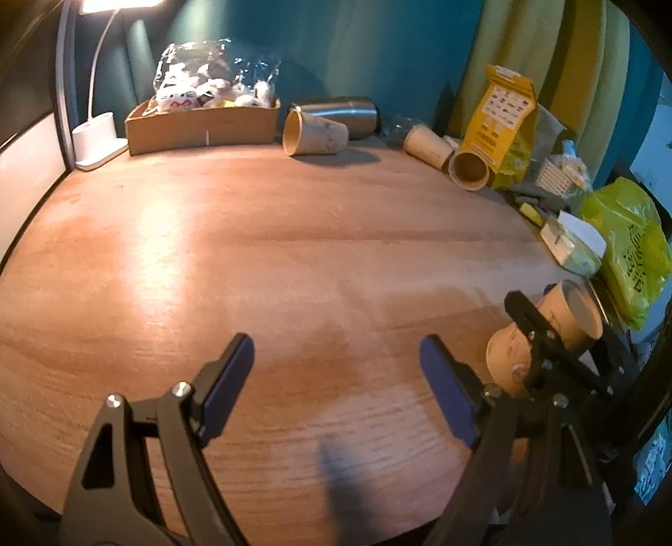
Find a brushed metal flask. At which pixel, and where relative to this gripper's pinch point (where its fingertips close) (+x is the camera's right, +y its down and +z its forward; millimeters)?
(340,116), offset (11, -307, 261)

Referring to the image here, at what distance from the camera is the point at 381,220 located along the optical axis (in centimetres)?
28.5

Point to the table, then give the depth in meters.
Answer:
(261,252), 0.216 meters

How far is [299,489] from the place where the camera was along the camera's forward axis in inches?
4.11

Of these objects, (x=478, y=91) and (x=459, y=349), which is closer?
(x=459, y=349)

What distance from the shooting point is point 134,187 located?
0.802ft

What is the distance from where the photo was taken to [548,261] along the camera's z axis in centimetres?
32.1

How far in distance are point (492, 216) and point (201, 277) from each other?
0.422 m

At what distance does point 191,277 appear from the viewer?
0.184 metres

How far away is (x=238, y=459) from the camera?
0.109m

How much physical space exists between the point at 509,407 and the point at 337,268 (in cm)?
17.6

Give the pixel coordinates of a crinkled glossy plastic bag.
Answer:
(630, 240)

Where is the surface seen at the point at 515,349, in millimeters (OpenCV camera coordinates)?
(134, 57, 151)

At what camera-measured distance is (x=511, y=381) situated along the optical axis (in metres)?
0.149

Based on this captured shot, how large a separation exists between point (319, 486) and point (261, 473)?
0.110ft

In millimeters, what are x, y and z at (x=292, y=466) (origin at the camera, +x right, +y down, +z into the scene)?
(-24, 110, 114)

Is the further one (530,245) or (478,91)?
(478,91)

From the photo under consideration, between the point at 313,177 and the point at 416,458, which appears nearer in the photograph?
the point at 416,458

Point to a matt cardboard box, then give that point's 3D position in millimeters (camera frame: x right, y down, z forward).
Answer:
(202, 126), at (-205, -225, 314)

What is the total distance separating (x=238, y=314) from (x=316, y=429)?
94mm

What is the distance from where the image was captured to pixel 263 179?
297 millimetres
